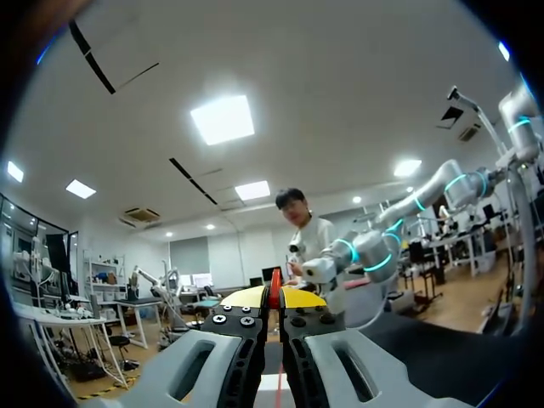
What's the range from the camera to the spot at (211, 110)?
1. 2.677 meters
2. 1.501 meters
2
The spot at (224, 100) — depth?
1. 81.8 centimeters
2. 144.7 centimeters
2
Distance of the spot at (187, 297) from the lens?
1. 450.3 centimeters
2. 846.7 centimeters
1
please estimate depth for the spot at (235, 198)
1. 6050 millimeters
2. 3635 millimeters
2
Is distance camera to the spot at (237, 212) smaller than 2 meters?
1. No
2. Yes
1
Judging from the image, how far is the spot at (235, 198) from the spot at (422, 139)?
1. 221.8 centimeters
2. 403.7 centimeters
2
